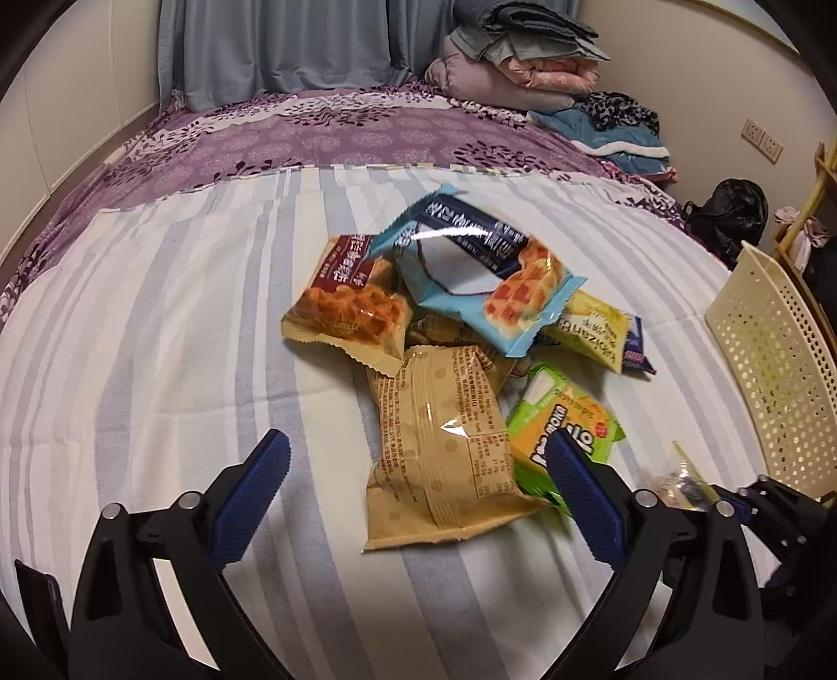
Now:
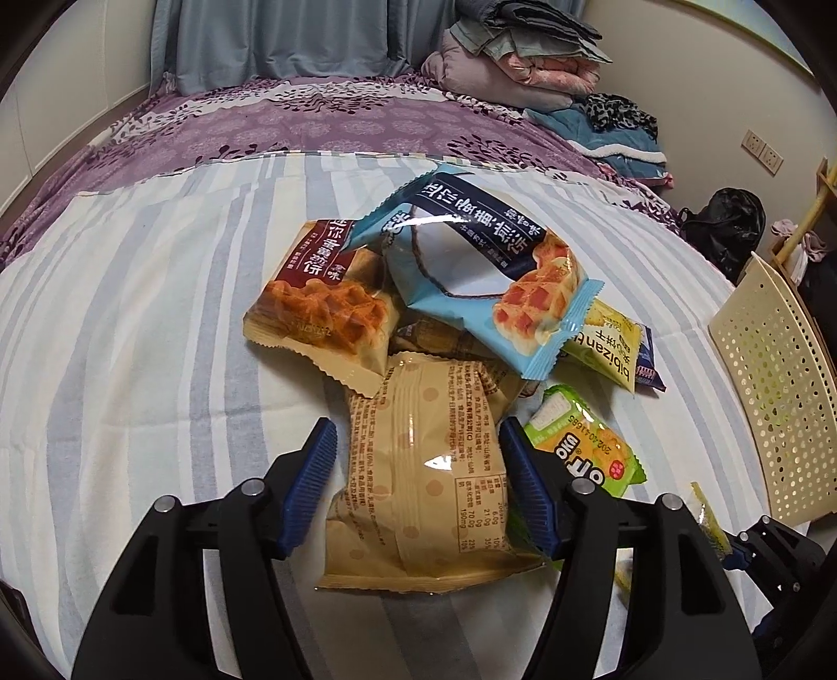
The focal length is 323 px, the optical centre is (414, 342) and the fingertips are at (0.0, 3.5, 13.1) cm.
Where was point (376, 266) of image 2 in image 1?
[392, 273]
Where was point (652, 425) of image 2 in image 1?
[643, 404]
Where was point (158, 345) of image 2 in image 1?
[203, 344]
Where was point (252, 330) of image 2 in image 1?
[290, 329]
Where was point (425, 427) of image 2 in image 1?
[438, 399]
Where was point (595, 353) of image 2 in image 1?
[581, 339]
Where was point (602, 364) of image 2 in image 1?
[589, 349]
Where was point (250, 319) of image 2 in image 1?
[287, 320]
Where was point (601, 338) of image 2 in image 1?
[587, 326]
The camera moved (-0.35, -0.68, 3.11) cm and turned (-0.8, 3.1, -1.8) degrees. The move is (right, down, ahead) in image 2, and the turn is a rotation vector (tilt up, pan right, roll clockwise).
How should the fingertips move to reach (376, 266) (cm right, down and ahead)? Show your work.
Same point in image 1: (392, 273)
Lens distortion: small
Corrected for the turn = (392, 273) rotated by (0.8, -3.1, 1.8) degrees = (377, 267)
Parallax in x = 377 - 376 = 1 px, too small to triangulate
Depth ≈ 14.0 cm
Right of the camera = (x - centre x) · depth / focal length = (376 - 414) · 14.0 / 323 = -1.6 cm
Down from the camera = (y - centre y) · depth / focal length = (266 - 342) · 14.0 / 323 = -3.3 cm
From the fingertips = (right, down, depth) - fingertips = (-1.6, -3.3, 14.0) - (0.0, 3.5, 13.1) = (-1.6, -6.8, 0.9) cm
Would the fingertips close on that exact spot? no
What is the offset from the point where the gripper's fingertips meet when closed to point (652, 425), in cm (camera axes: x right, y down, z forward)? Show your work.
Same point in image 1: (643, 404)
Lens distortion: too large to triangulate
Depth ≈ 16.3 cm
Right of the camera ≈ 15.5 cm
Down from the camera ≈ 5.4 cm
From the fingertips = (right, down, depth) - fingertips = (15.5, 5.4, 16.3) - (0.0, 3.5, 13.1) = (15.5, 1.9, 3.2) cm
Would the fingertips close on that exact spot? no
